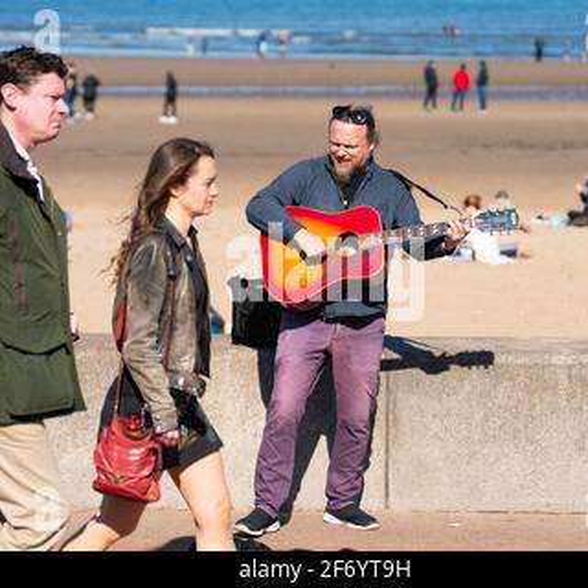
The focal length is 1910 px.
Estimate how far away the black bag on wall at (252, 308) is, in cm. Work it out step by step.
Edge pixels: (255, 279), (255, 349)
Actual span ≈ 27.6 cm
Span in pixels = 349 − 279 = 70 px
Distance from the camera = focal length × actual span ÷ span in pixels = 1910 × 27.6 ÷ 70 = 753.1 cm
